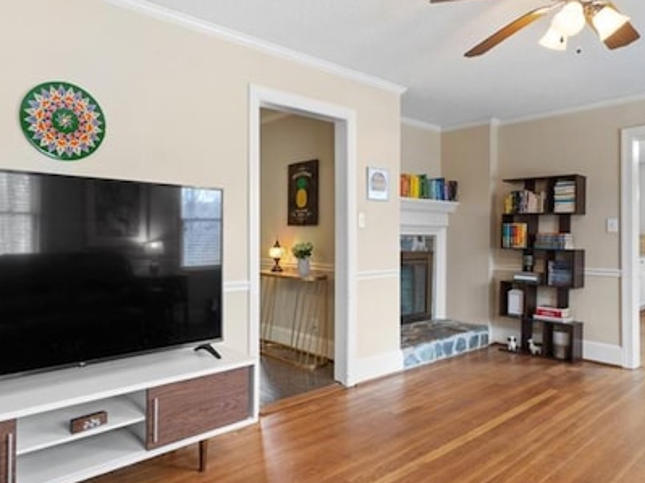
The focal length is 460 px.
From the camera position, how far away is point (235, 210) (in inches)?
114

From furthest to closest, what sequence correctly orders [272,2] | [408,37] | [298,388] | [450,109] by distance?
1. [450,109]
2. [298,388]
3. [408,37]
4. [272,2]

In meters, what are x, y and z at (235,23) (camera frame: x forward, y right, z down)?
(2.72, -0.52, -1.30)

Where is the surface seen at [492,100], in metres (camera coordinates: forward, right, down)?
(4.34, 1.57, -1.31)

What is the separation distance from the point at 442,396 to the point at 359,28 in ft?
8.46

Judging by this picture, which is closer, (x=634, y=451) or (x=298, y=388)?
(x=634, y=451)

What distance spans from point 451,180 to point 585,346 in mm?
2175

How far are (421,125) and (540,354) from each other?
270 cm

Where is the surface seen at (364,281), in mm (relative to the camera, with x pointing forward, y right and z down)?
(3753, 332, 326)

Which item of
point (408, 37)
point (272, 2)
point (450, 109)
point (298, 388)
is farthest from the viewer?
point (450, 109)

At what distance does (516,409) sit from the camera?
3.18 meters

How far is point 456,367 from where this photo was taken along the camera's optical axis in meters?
4.18

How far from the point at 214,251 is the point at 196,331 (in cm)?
44

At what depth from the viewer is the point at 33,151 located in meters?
2.13

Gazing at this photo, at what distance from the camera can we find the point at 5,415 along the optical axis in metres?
1.61

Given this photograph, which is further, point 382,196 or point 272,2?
point 382,196

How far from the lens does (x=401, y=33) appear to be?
2.87 m

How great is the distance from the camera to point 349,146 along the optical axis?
11.8ft

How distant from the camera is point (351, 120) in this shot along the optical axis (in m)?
3.61

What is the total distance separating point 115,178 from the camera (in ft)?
7.72

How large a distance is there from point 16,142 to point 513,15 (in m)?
2.67

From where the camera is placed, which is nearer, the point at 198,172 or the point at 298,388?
the point at 198,172

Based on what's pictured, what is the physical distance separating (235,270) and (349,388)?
1368mm
